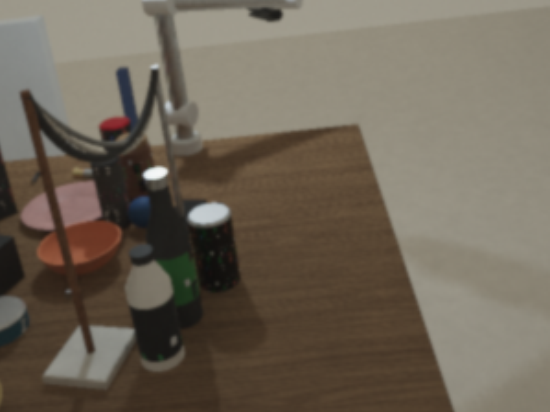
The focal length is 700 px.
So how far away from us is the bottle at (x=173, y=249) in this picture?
Around 94 centimetres
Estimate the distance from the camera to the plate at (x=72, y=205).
Around 138 centimetres
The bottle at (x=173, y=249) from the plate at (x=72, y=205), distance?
Around 51 centimetres
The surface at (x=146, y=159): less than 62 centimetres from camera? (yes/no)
No
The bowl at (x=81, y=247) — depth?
Around 122 centimetres
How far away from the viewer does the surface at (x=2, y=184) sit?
Around 134 centimetres
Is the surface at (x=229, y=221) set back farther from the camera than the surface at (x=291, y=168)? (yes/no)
No
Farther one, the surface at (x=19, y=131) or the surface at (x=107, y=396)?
The surface at (x=19, y=131)
